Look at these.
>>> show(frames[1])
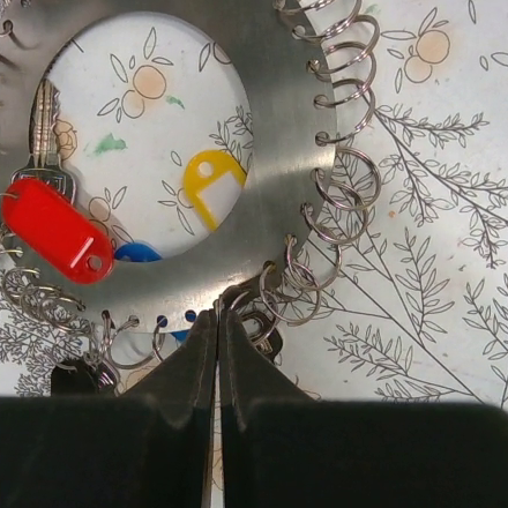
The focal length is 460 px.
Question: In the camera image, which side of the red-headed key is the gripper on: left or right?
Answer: right

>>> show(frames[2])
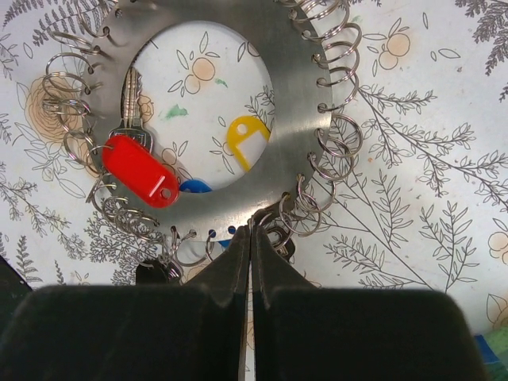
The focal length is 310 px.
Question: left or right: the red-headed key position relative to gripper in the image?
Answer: left

